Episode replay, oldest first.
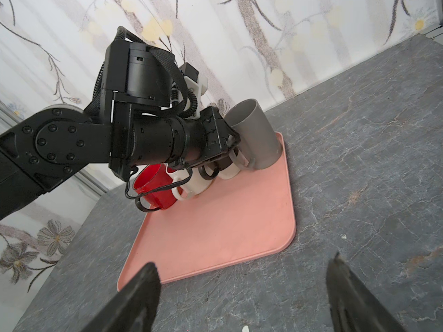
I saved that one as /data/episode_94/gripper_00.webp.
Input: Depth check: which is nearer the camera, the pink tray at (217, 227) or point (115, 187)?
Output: pink tray at (217, 227)
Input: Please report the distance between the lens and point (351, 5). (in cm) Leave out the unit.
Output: 48.4
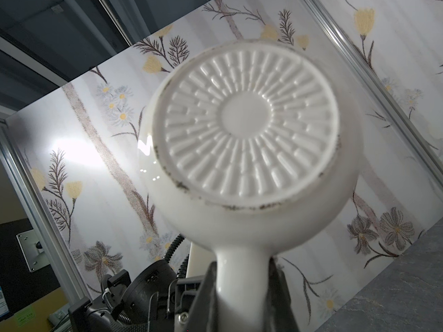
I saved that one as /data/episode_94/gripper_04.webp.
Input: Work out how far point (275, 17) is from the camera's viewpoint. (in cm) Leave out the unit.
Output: 73.3
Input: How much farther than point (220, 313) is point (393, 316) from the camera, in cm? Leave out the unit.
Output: 41.4
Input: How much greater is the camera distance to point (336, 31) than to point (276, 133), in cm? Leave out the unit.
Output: 61.6
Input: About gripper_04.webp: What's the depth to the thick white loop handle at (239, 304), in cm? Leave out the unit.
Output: 7.3
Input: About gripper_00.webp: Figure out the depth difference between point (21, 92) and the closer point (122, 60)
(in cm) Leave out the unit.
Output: 52.2
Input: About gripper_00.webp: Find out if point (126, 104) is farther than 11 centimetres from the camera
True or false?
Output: true
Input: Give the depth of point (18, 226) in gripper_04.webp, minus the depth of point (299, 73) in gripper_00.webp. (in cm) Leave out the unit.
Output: 17.3
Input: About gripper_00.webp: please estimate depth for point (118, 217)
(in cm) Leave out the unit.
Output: 73.4
